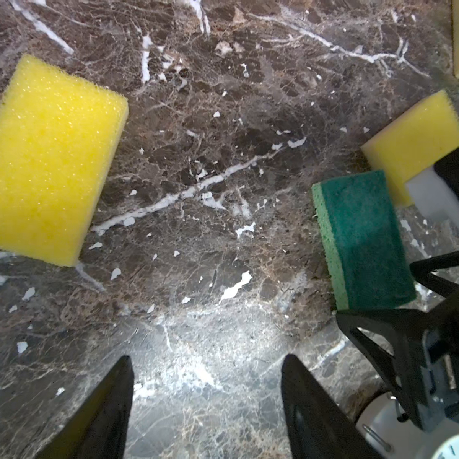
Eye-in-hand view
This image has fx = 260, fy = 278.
How far are you from the green sponge located at column 359, row 230? Measure from the fingertips.
A) 8 in
B) 4 in
A)
How far are you from the yellow sponge located at column 25, row 206? Measure from the fingertips.
A) 11 in
B) 5 in
C) 44 in
D) 22 in
B)
